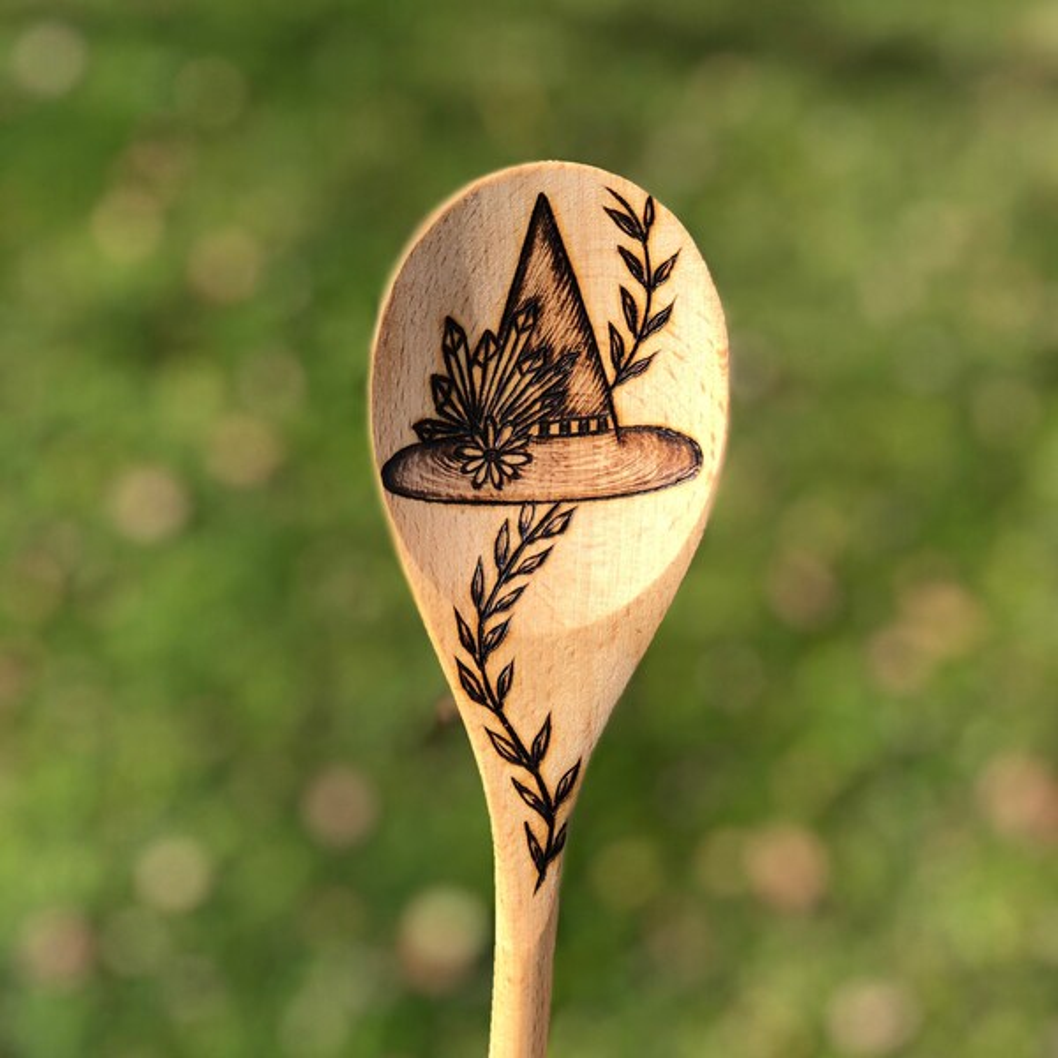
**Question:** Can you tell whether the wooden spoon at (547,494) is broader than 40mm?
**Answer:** yes

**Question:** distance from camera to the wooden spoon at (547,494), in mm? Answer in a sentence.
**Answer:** I'd say 378mm.

